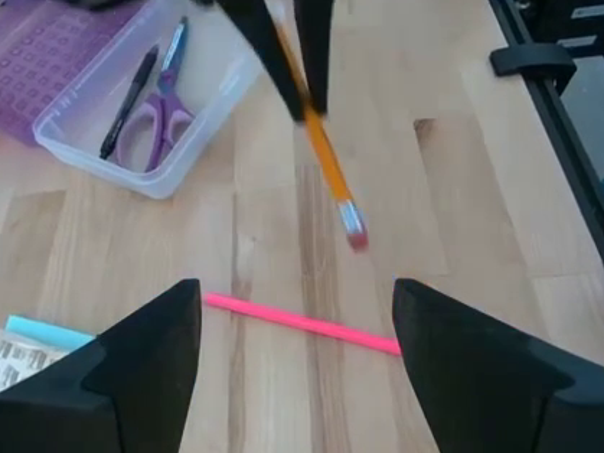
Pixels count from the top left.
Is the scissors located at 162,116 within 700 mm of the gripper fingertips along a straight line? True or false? True.
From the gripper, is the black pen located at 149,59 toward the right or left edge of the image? left
